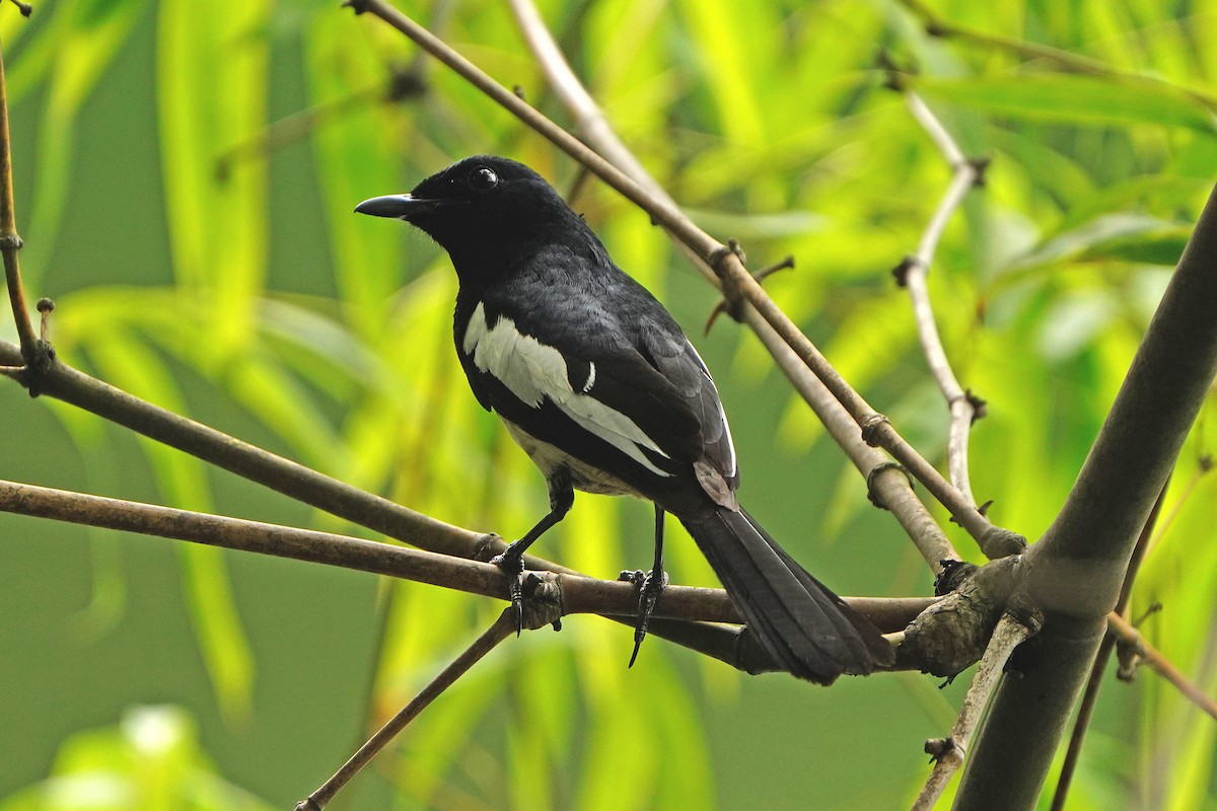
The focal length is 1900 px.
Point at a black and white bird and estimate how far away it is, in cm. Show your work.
Pixel: (611, 400)
Edge pixels: (432, 177), (834, 677)
Size in the image = √((834 - 432)² + (677 - 177)²) = 642 px
Real size ≈ 18.5 cm
Distance = focal length × real size / size in the image = 1900 × 18.5 / 642 = 54.8 cm
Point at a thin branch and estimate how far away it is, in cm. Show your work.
Pixel: (920, 292)
Edge pixels: (917, 95), (972, 504)
Size in the image = √((972 - 917)² + (504 - 95)²) = 413 px
Real size ≈ 11.9 cm
Distance = focal length × real size / size in the image = 1900 × 11.9 / 413 = 54.7 cm
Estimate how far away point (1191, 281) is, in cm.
39.3
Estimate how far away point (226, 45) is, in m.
0.654
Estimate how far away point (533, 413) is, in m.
0.539
